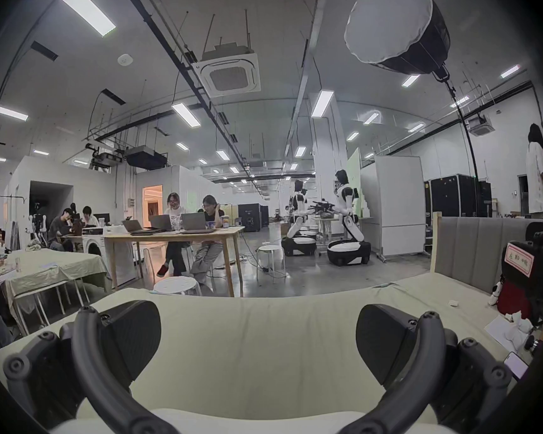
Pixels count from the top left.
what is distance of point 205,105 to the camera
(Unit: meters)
around 3.524 m
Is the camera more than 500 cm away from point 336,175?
no
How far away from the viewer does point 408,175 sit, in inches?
around 99.4 in
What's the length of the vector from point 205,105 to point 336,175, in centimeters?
around 334.9 cm
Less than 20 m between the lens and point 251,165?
yes
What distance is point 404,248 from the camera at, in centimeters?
around 258.2 cm
